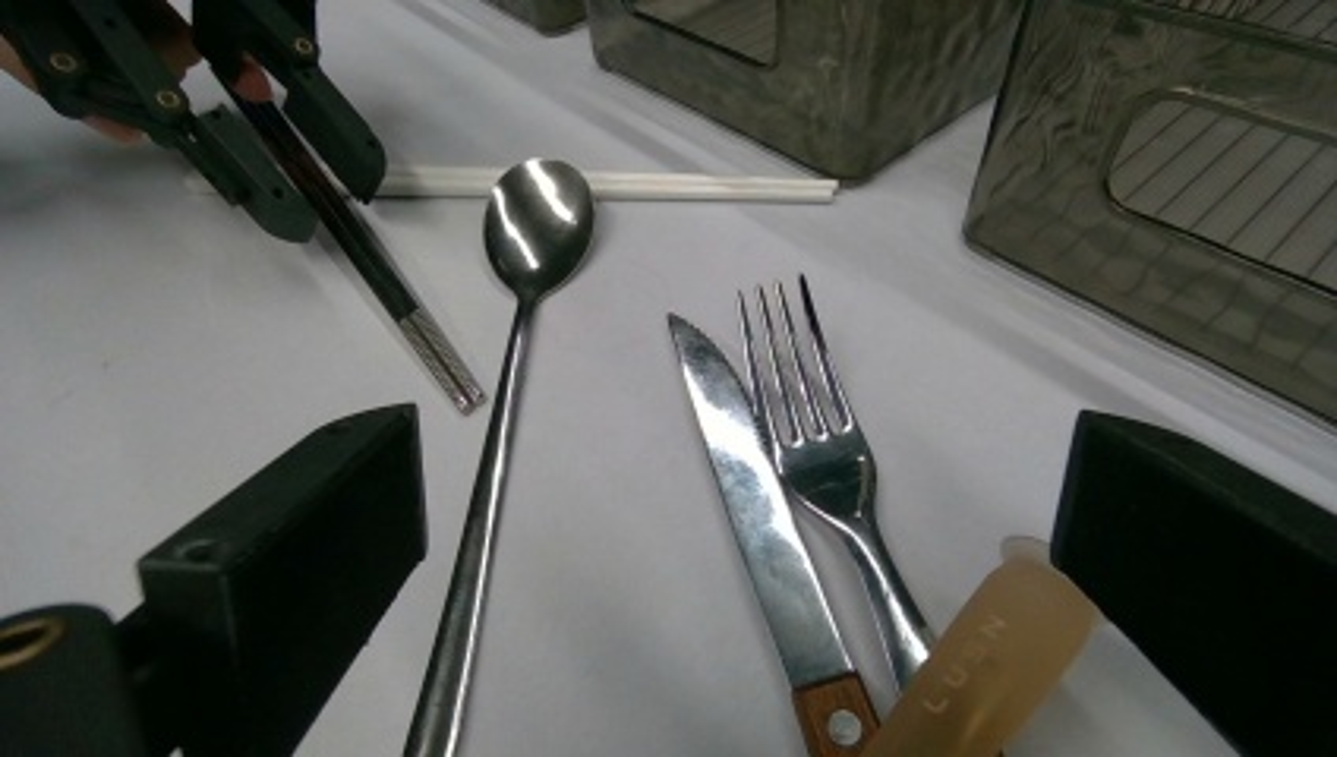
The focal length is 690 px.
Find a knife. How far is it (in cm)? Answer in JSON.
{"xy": [837, 720], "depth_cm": 12.2}
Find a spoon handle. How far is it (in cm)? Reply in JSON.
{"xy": [439, 717], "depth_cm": 13.4}
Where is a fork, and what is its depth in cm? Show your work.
Position in the image: (818, 446)
Edge pixels: (798, 500), (875, 471)
Span in pixels = √((875 − 798)² + (500 − 471)²) = 82 px
Physical span ≈ 1.9 cm
Depth = focal length × physical span / span in pixels = 690 × 1.9 / 82 = 16.0 cm
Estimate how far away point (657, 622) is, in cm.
14.3
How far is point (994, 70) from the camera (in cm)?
25.2
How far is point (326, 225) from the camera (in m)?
0.23
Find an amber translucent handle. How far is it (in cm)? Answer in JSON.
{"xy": [1010, 645], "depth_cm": 11.2}
